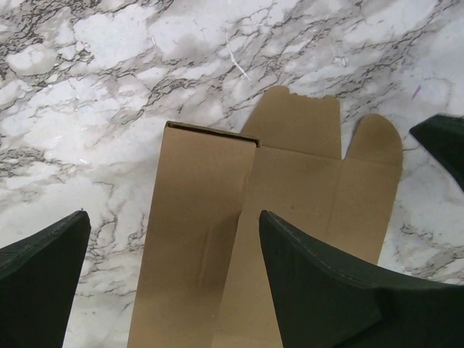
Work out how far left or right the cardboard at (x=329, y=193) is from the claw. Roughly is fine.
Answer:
0.12 metres to the right
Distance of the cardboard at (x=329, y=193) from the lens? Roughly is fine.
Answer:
~0.26 metres
